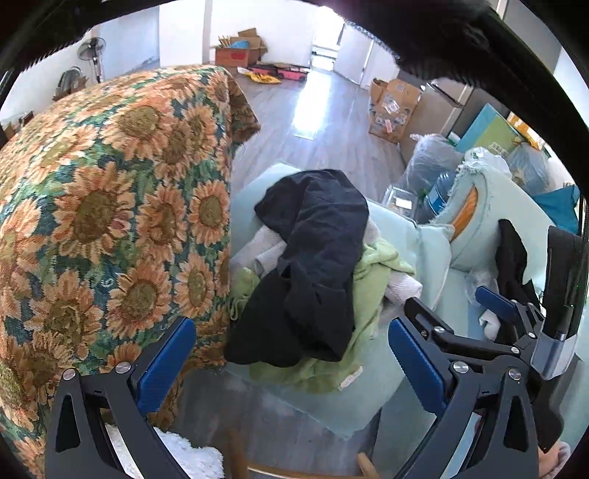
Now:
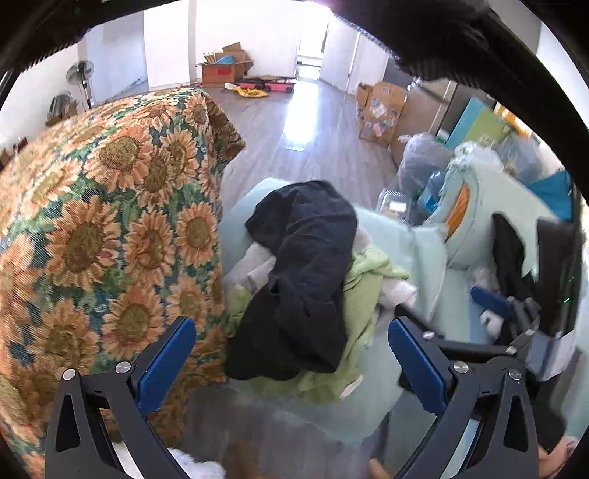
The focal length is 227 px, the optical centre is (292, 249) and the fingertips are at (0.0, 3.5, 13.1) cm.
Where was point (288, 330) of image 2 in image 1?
[295, 316]
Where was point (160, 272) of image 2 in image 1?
[171, 248]
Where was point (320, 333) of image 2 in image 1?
[330, 321]
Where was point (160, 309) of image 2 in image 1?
[168, 287]
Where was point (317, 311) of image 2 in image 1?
[328, 298]
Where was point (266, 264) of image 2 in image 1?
[275, 248]
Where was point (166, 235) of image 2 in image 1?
[179, 211]
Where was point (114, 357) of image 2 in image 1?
[117, 335]
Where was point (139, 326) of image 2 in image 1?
[146, 304]
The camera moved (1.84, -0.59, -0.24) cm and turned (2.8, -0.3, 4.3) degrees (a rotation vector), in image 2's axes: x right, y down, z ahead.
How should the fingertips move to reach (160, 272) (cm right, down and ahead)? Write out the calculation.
In image 1: (171, 248)
Lens distortion: too large to triangulate
Estimated depth ~ 21.1 cm
Right of the camera ~ -14.0 cm
Down from the camera ~ 2.4 cm
From the fingertips = (right, down, depth) - fingertips = (-14.0, 2.4, 21.1) - (0.0, 3.5, 13.1) = (-14.0, -1.1, 8.0) cm
Between the fingers? no
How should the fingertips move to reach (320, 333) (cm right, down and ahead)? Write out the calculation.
In image 1: (330, 321)
Lens distortion: small
Without the rotation = (330, 321) rotated by (-2.8, 0.3, -4.3) degrees = (338, 330)
Shift in x = 338 - 320 = 18 px
Pixels from centre = 338 - 292 = 46 px
Depth = (focal length * move right - pixels from centre * move ahead) / shift = (227 * 1.84 - 46 * (-0.24)) / 18 = (417.68 - (-11.04)) / 18 = 428.72 / 18 = 23.8 cm
Right of the camera ~ 3.2 cm
Down from the camera ~ 9.3 cm
From the fingertips = (right, down, depth) - fingertips = (3.2, 9.3, 23.8) - (0.0, 3.5, 13.1) = (3.2, 5.8, 10.7) cm
Between the fingers? no
